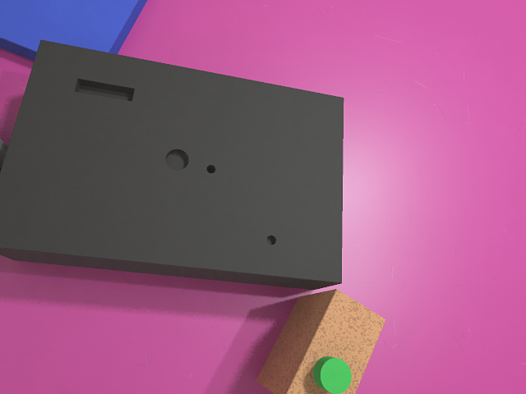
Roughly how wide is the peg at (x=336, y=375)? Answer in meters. 0.017
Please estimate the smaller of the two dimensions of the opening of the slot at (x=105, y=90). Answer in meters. 0.010
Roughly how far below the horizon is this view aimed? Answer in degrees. 69
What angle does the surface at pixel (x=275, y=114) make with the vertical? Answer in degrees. 90
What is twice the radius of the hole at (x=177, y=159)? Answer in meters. 0.014
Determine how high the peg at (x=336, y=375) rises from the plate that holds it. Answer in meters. 0.011
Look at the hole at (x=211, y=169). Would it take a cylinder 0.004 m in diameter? yes
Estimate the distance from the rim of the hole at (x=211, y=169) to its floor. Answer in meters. 0.007
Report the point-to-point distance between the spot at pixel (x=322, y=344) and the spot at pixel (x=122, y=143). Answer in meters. 0.166
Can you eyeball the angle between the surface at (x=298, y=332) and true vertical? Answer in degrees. 0
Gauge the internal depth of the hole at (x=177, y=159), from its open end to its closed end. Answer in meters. 0.005
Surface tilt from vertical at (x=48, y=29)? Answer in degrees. 90
